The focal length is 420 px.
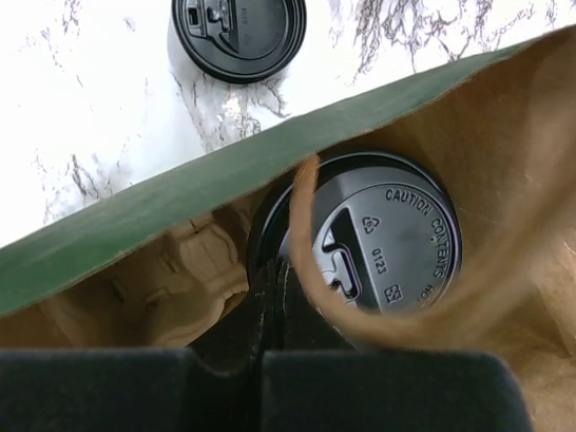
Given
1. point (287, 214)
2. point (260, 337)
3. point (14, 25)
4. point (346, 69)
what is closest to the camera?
point (260, 337)

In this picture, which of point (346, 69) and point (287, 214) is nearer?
point (287, 214)

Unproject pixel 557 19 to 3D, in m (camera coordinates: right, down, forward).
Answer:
(0.255, -0.185, 0.383)

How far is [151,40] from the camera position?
0.305 m

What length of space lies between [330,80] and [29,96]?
22.4 cm

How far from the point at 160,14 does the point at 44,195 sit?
15.7 cm

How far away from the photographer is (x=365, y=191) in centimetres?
15.5

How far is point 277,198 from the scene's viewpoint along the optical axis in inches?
6.00

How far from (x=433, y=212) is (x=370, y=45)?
23.1cm

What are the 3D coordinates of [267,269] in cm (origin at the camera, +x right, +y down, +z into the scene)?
(-0.7, 1.8, 14.1)

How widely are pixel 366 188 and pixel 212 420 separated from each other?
4.62 inches

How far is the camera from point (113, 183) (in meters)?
0.314

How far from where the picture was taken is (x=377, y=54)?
347mm

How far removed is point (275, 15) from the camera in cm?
30.1

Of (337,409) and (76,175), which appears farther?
(76,175)

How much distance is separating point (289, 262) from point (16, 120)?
0.828ft

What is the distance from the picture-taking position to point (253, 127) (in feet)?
1.089

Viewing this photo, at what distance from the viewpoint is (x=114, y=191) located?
12.43 inches

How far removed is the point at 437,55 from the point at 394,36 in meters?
0.044

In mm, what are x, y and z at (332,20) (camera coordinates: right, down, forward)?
(36, -158, 334)

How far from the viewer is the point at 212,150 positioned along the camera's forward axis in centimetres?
32.7

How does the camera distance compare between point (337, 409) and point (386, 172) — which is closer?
point (337, 409)

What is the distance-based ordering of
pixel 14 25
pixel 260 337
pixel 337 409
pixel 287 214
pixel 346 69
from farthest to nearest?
pixel 346 69
pixel 14 25
pixel 287 214
pixel 260 337
pixel 337 409
